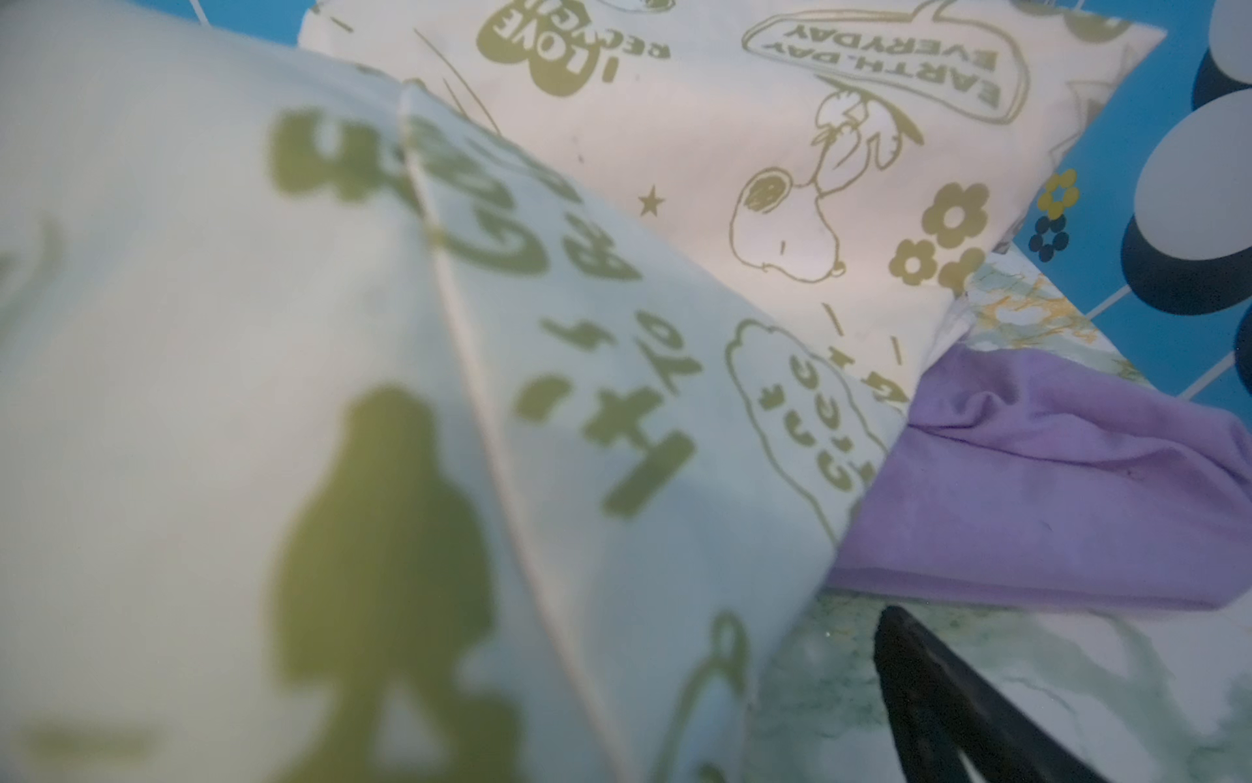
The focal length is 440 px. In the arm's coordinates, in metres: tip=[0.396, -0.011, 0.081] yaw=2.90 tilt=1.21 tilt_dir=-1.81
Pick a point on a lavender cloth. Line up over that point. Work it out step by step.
Lavender cloth: pixel (1063, 487)
Where the gripper would land: (657, 694)
Offset right in the image ≈ 0.138 m
Offset up in the image ≈ 0.046 m
Image right, in the arm's axes = (cos(yaw), sin(yaw)) = (cos(2.90), sin(2.90)) = (-0.971, 0.239)
Image up, in the arm's axes = (-sin(yaw), cos(yaw)) = (-0.239, -0.971)
Move = offset right * image right + offset up * image up = 0.138 * (-0.971, 0.239) + 0.046 * (-0.239, -0.971) = (-0.145, -0.012) m
New position = tip + move = (0.396, -0.011) + (-0.145, -0.012) = (0.251, -0.023) m
Distance to move = sqrt((-0.145)^2 + (-0.012)^2) = 0.145 m
Lined up to begin with (within 0.02 m)? 0.145 >= 0.02, so no
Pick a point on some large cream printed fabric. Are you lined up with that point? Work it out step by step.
Large cream printed fabric: pixel (832, 142)
Where the gripper would land: (657, 694)
Offset right in the image ≈ 0.052 m
Offset up in the image ≈ 0.100 m
Image right, in the arm's axes = (cos(yaw), sin(yaw)) = (cos(2.90), sin(2.90)) = (-0.971, 0.239)
Image up, in the arm's axes = (-sin(yaw), cos(yaw)) = (-0.239, -0.971)
Move = offset right * image right + offset up * image up = 0.052 * (-0.971, 0.239) + 0.100 * (-0.239, -0.971) = (-0.074, -0.085) m
New position = tip + move = (0.396, -0.011) + (-0.074, -0.085) = (0.322, -0.096) m
Distance to move = sqrt((-0.074)^2 + (-0.085)^2) = 0.113 m
Lined up (within 0.02 m)? 0.113 >= 0.02, so no
